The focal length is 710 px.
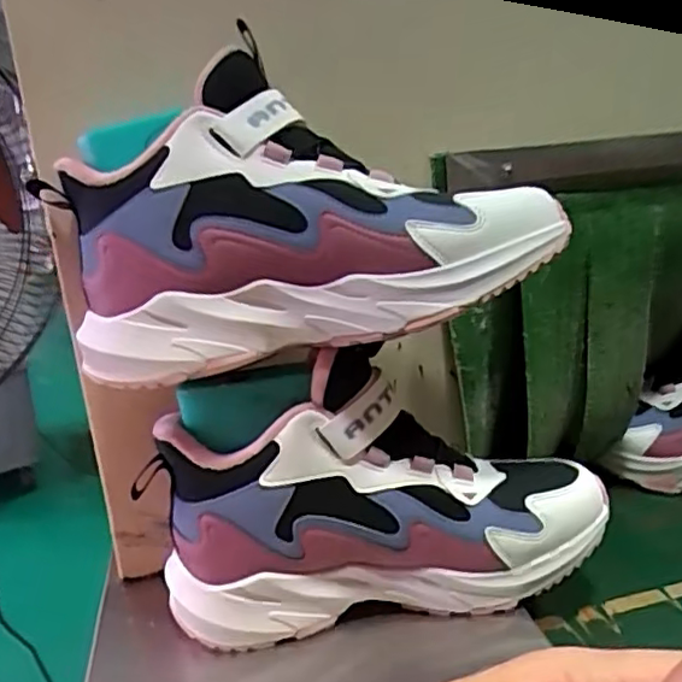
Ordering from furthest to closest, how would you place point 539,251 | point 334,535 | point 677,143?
point 677,143 > point 334,535 > point 539,251

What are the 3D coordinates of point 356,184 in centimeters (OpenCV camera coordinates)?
(0.7, -7.6, 34.7)

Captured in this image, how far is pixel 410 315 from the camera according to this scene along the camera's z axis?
330 millimetres

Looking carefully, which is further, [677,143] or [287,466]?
[677,143]

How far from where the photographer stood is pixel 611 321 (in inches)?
19.04

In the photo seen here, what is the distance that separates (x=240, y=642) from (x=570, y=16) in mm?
342

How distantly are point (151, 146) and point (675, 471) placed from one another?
439mm

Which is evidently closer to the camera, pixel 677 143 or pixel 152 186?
pixel 152 186

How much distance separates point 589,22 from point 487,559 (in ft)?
0.883

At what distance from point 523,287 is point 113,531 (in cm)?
30.1

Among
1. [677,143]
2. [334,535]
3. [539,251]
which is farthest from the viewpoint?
[677,143]

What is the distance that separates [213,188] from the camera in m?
0.342

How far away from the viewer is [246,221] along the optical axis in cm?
33.8

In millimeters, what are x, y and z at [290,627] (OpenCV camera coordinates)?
(-27, 153, 380)

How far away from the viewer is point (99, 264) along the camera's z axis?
348 mm

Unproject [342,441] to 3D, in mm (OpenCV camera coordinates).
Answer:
(1, 52, 365)

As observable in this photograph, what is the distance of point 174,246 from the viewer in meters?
0.342

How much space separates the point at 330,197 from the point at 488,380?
0.195 m

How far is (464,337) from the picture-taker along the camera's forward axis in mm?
451

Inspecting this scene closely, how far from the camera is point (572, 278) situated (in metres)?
0.469

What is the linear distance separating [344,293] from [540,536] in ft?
0.565

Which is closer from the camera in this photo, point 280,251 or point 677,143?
point 280,251

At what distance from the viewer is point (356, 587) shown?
38.4cm
